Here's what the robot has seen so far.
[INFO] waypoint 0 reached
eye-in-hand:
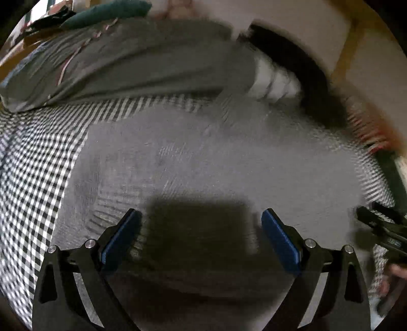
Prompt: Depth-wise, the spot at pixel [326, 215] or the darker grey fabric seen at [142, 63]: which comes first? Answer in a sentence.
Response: The spot at pixel [326, 215] is nearer the lens.

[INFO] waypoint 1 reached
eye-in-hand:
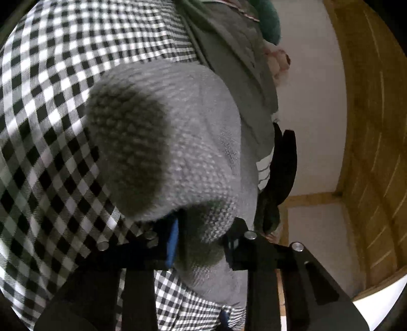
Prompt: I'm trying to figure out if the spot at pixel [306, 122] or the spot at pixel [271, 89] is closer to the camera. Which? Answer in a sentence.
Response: The spot at pixel [271, 89] is in front.

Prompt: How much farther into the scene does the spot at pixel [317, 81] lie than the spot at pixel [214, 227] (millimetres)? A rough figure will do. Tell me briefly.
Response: Estimated 685 millimetres.

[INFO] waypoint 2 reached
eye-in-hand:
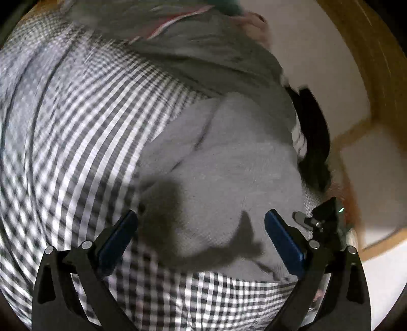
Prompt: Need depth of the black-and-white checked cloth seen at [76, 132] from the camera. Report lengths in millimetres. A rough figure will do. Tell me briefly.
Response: Somewhere near 129 millimetres.

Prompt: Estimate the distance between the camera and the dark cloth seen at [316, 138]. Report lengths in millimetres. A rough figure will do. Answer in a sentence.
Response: I'd say 513 millimetres.

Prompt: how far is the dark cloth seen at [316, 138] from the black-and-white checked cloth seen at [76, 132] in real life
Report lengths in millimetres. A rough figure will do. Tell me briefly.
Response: Best guess: 720 millimetres.

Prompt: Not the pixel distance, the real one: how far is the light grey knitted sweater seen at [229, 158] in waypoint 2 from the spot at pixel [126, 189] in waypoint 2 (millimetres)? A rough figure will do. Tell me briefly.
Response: Looks like 121 millimetres.

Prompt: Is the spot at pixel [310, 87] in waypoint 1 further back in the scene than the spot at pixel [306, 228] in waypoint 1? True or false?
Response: false

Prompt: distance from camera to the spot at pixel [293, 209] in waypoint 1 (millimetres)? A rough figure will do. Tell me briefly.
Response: 1402 millimetres, roughly.

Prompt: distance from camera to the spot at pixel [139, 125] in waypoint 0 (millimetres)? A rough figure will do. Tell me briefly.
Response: 171 millimetres, roughly.

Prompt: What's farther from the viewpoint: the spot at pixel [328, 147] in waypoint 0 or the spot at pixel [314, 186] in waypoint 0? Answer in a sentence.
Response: The spot at pixel [328, 147] in waypoint 0 sits farther back.

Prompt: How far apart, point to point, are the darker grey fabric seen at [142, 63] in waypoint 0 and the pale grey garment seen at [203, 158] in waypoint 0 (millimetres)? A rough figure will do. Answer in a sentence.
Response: It comes to 248 millimetres.

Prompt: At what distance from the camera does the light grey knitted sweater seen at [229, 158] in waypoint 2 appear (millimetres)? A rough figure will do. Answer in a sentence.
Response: The depth is 185 millimetres.

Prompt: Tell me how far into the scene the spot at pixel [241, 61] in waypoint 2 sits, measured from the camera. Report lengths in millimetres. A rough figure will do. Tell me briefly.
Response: 313 millimetres, roughly.

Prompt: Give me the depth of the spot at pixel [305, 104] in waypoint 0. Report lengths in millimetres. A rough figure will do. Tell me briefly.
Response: Estimated at 340 millimetres.

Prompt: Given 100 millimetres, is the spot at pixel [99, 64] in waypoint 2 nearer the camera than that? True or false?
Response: false

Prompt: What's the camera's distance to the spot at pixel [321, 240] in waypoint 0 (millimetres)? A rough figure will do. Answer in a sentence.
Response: The spot at pixel [321, 240] in waypoint 0 sits about 127 millimetres away.

